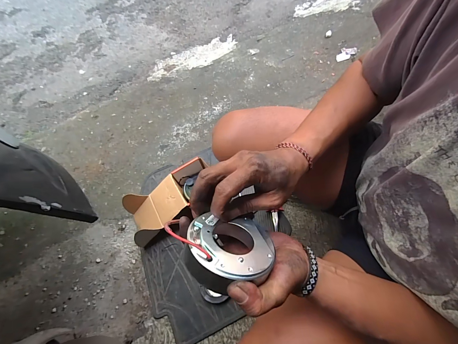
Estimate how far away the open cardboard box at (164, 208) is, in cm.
76.9
